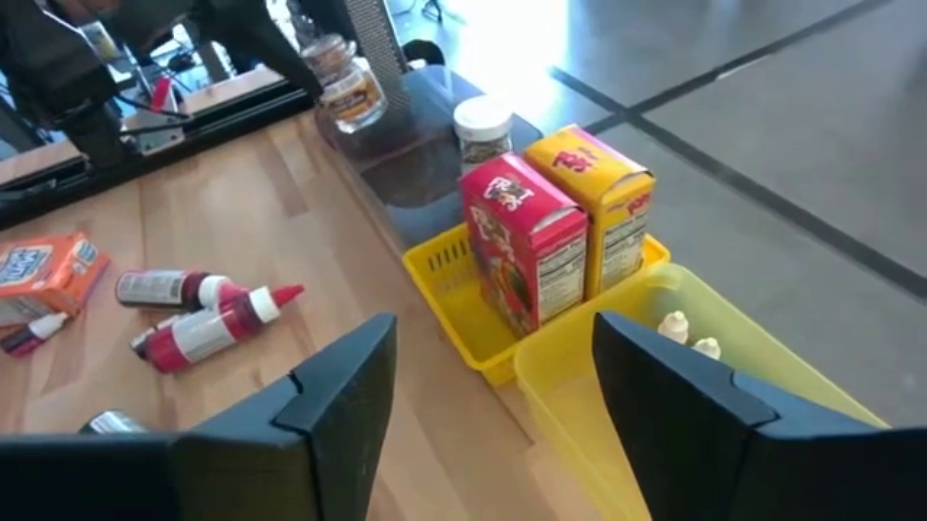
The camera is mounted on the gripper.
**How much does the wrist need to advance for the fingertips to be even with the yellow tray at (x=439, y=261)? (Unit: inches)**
9.3 inches

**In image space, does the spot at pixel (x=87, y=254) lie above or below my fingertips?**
Above

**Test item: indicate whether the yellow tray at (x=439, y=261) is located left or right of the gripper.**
Left

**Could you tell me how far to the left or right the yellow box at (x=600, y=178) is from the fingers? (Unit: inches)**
2.6 inches to the right

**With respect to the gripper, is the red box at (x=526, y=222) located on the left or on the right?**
Right

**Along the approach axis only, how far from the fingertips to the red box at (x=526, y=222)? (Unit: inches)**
5.6 inches

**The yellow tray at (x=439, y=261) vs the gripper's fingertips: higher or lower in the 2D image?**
Higher

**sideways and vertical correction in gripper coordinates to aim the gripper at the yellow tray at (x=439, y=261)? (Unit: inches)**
1.1 inches to the left and 2.8 inches down

